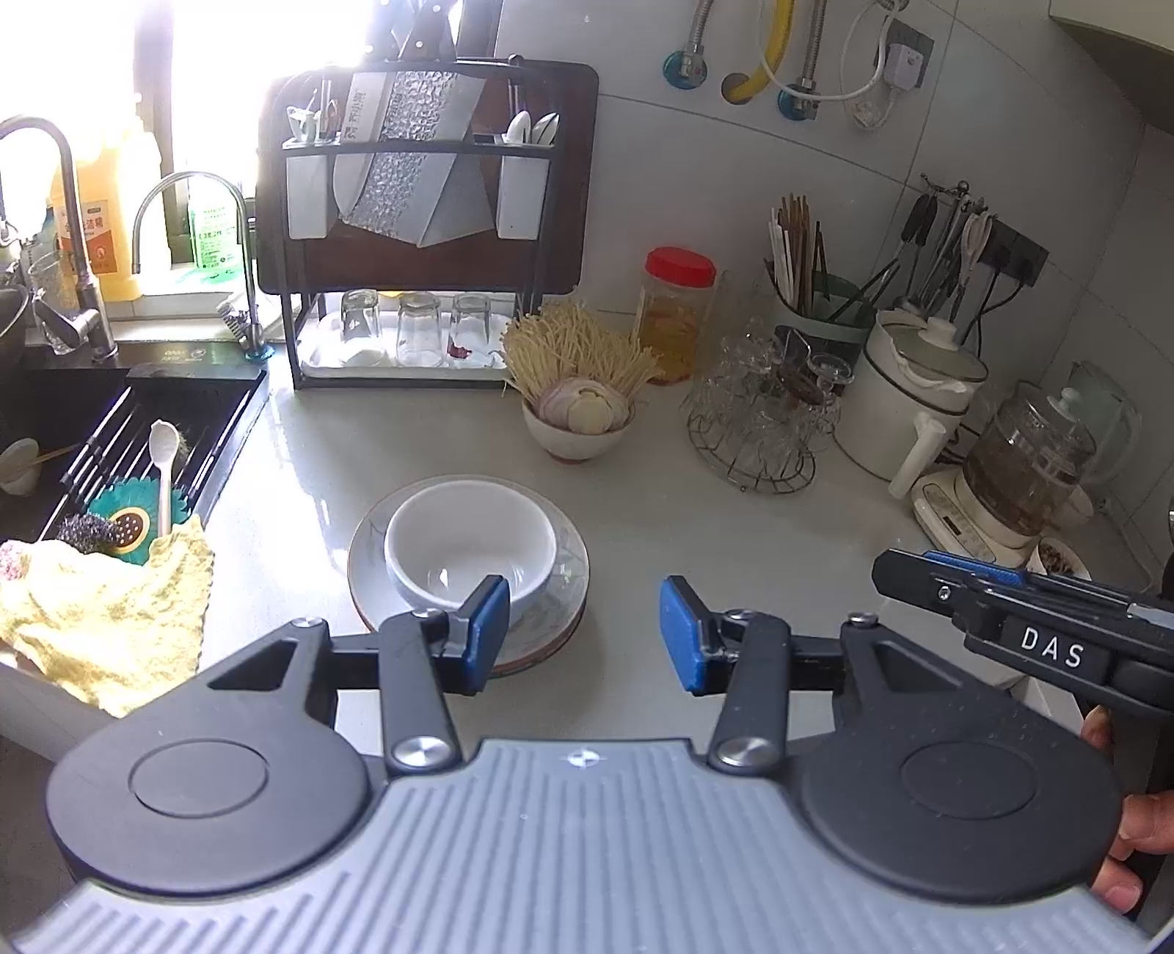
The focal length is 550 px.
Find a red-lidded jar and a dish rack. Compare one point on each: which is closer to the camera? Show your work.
Red-lidded jar: pixel (675, 315), depth ≈ 68.4 cm
Dish rack: pixel (418, 147), depth ≈ 44.7 cm
Depths: 44.7 < 68.4
Closer: dish rack
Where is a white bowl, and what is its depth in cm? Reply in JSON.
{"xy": [469, 547], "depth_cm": 42.3}
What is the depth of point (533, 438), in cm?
60.3
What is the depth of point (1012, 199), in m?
0.659
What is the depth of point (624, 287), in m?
0.745
